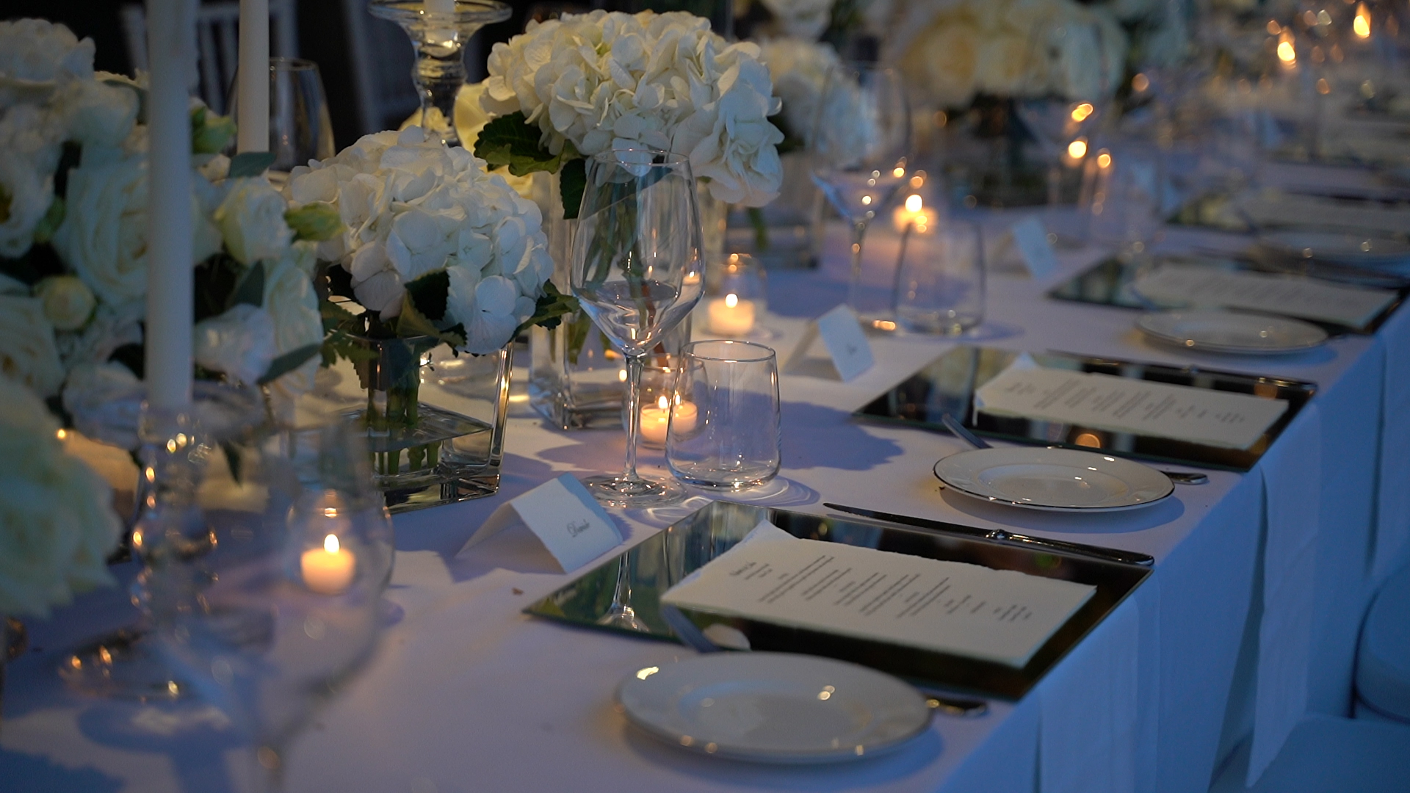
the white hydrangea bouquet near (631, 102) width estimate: 19.4 cm
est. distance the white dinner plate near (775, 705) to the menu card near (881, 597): 14.5 cm
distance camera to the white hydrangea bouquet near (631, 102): 141.4 cm
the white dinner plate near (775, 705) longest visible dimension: 14.9 cm
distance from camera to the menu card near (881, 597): 116.3 cm
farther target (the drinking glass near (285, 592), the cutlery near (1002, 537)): The cutlery
